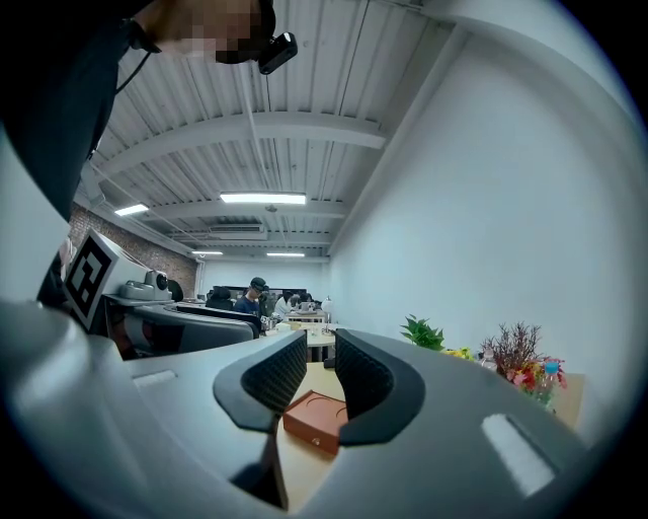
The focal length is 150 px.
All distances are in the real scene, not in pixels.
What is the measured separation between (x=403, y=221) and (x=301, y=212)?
8.066 feet

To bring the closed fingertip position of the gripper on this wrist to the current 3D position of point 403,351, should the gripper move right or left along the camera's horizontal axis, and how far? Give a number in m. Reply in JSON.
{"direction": "right", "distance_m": 0.050}

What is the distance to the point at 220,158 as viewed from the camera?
84.05 inches

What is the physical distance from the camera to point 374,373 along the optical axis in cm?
6.6

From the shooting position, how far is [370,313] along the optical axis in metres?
2.379

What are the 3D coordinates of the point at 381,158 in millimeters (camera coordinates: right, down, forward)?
(793, -1339, 1801)

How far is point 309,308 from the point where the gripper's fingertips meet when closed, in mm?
4759

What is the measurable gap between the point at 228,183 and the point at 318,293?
14.236ft

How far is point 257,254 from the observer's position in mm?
5444

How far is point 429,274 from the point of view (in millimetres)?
1200

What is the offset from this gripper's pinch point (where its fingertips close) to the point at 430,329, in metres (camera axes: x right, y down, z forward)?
(0.517, 0.294, 0.488)

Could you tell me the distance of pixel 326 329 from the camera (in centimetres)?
167.2

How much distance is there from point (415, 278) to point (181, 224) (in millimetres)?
6525

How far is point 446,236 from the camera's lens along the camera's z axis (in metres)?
1.016

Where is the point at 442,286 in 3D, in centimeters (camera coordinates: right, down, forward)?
(96.9, 24.0, 103.8)

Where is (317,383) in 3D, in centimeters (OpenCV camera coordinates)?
(-2.8, 62.2, 62.1)

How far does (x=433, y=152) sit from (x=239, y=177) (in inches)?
128.11

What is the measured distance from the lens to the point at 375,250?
2.326 meters

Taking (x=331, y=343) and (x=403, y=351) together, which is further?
(x=331, y=343)

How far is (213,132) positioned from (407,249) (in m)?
2.674

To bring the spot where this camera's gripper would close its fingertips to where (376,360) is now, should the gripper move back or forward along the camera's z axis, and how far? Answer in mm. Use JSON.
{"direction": "back", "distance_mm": 41}

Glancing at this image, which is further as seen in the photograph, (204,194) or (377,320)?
(204,194)

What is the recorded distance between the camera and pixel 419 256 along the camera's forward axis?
4.399 ft

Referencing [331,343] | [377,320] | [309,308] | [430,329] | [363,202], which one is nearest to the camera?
[430,329]

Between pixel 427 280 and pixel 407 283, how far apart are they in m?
0.310

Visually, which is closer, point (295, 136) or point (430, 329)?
point (430, 329)

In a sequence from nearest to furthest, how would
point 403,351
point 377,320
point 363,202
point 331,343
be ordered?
point 403,351 < point 331,343 < point 377,320 < point 363,202
